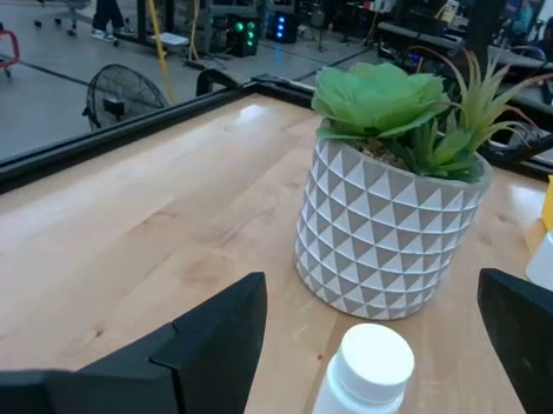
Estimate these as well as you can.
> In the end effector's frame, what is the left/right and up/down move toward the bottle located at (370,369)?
0.6 cm to the right, 7.0 cm down
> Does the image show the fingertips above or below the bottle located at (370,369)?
above
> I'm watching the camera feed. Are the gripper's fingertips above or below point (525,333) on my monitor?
above
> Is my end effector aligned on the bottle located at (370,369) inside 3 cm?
no
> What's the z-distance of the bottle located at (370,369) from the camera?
17.3 cm
